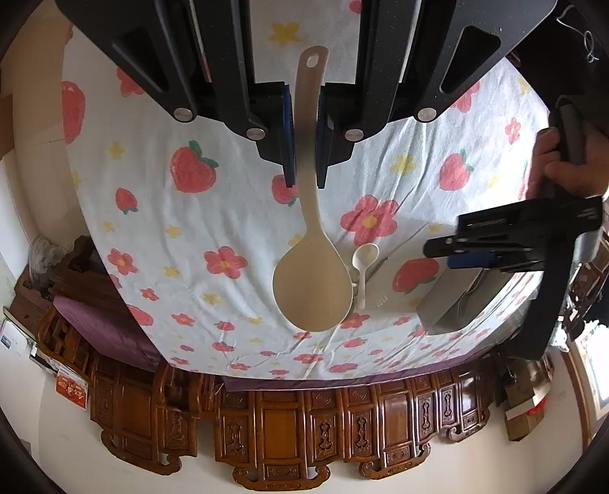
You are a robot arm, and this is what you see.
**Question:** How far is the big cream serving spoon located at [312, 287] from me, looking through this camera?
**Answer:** 15.0cm

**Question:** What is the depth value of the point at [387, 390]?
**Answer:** 116.3cm

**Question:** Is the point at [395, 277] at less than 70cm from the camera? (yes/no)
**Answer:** Yes

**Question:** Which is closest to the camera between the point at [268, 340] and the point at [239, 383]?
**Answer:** The point at [268, 340]

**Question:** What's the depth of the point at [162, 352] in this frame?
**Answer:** 47.0cm

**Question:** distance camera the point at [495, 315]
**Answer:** 51.8cm

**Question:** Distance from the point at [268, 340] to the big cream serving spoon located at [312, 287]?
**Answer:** 32.6cm

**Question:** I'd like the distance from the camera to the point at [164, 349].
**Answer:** 46.0cm

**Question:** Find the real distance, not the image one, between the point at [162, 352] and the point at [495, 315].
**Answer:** 95.8cm

